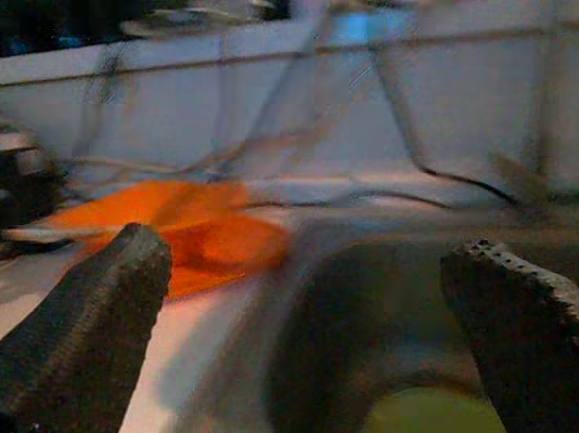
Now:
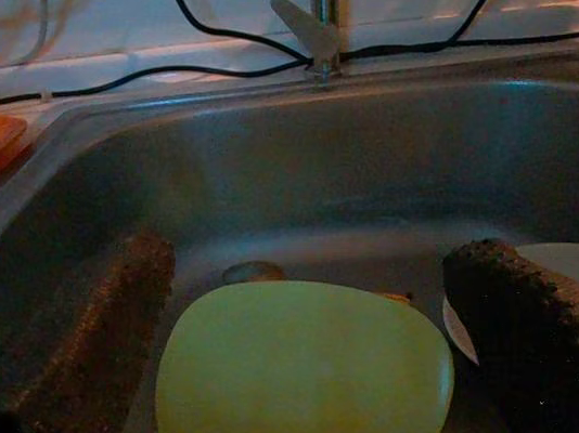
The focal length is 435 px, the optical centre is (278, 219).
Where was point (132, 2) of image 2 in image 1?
[366, 142]
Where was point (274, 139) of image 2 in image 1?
hidden
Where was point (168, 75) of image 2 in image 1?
[383, 199]
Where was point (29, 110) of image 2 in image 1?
[275, 214]
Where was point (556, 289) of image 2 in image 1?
on the gripper
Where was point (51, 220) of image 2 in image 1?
[307, 309]
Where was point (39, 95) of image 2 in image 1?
[282, 204]
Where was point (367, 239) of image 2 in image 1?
hidden
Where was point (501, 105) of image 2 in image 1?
out of view
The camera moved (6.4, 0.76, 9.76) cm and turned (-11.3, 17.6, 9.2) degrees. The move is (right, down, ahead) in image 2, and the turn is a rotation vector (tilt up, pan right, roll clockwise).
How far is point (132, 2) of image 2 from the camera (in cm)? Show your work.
Same point in image 1: (366, 142)
Lens distortion: small
Corrected for the turn = (366, 142) rotated by (11.3, -17.6, -9.2) degrees = (211, 47)
Shift in x = 211 − 132 = 79 px
Pixels from centre = 211 − 278 = -67 px
Depth = (focal length × move right − pixels from centre × move ahead) / shift = (435 × 6.4 − (-67) × 9.76) / 79 = (2784 − (-653.92)) / 79 = 3437.92 / 79 = 43.5 cm
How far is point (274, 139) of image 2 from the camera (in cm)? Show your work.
Same point in image 1: hidden, so can't triangulate
Depth by eye ≈ 40.7 cm
